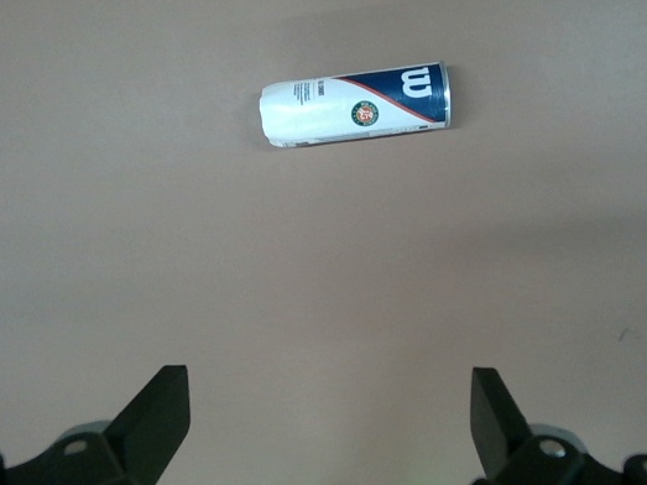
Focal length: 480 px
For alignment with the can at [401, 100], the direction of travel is right.
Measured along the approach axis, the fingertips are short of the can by 370 mm.
